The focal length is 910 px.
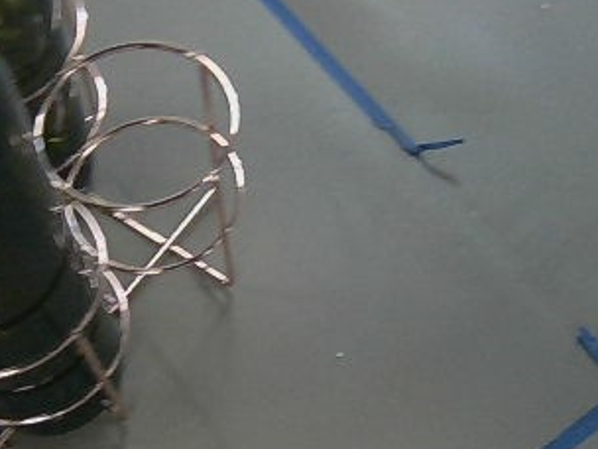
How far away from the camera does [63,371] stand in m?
0.424

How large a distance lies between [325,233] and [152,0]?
19.8 centimetres

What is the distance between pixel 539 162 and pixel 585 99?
0.054m

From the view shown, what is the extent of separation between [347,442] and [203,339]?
0.093m

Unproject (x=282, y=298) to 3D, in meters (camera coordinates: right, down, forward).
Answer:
(-0.009, 0.040, 0.490)

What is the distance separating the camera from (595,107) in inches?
21.65

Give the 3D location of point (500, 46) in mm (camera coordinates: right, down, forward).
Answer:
(123, -108, 572)

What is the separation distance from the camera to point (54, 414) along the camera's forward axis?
44.3cm

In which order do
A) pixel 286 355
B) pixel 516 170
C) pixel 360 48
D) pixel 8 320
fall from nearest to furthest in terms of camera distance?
pixel 8 320 < pixel 286 355 < pixel 516 170 < pixel 360 48

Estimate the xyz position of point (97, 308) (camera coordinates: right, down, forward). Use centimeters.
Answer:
(-9.5, 3.9, 42.8)

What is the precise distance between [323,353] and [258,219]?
87 mm

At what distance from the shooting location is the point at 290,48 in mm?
573

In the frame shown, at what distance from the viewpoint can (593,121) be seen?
545mm

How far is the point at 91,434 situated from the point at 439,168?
0.796 feet

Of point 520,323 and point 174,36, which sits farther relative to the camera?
point 174,36

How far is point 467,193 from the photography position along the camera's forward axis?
0.521 metres

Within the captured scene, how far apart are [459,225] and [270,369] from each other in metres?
0.134

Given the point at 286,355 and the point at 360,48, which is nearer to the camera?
the point at 286,355

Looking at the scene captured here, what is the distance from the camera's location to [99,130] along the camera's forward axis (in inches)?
21.47

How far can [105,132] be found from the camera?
0.537 m

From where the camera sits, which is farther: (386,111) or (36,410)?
(386,111)

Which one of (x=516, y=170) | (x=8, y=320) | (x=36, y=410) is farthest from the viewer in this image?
(x=516, y=170)

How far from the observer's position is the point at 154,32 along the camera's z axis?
0.579 meters
